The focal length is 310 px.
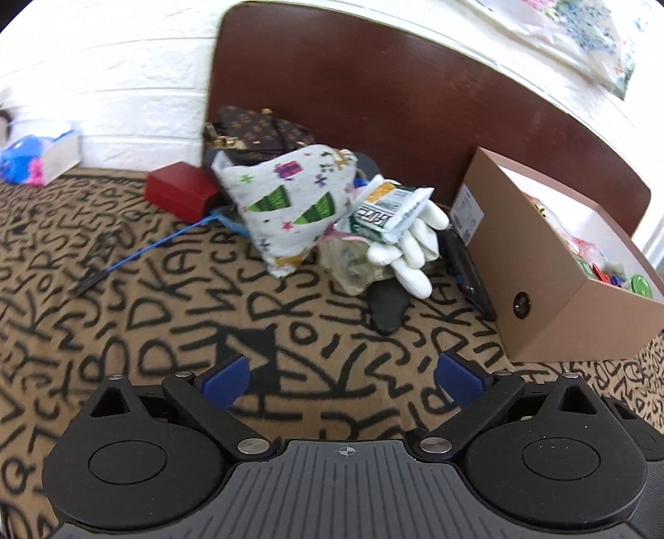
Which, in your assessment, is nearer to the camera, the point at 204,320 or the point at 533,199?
the point at 204,320

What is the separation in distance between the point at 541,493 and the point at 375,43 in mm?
420

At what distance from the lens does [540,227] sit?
0.247 meters

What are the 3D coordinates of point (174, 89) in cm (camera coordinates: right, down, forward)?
(-23.4, -26.5, 32.0)

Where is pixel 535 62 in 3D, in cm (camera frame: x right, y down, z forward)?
(28.9, -33.2, 31.3)

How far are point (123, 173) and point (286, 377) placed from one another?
0.386 metres

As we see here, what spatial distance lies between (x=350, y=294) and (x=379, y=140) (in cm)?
24.4

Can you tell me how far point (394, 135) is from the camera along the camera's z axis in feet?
1.246

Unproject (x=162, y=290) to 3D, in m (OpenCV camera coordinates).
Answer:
(-0.149, 0.008, 0.223)

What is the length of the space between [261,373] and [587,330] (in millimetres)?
301

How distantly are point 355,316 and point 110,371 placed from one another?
197 millimetres

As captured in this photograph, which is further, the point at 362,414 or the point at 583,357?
the point at 583,357

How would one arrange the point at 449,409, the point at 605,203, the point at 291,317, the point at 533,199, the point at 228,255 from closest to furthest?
the point at 449,409 < the point at 291,317 < the point at 228,255 < the point at 533,199 < the point at 605,203

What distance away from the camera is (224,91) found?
1.072ft

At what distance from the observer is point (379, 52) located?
1.000ft

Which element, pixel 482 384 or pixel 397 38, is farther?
pixel 397 38

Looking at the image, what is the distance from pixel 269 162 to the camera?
0.244 metres

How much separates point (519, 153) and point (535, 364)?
12.23 inches

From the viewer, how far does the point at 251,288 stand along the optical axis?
0.252m

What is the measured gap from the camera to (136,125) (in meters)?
0.340

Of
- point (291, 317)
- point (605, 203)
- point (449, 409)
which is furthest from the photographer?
point (605, 203)

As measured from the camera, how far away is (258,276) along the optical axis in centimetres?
26.5

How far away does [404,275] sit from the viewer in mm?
270
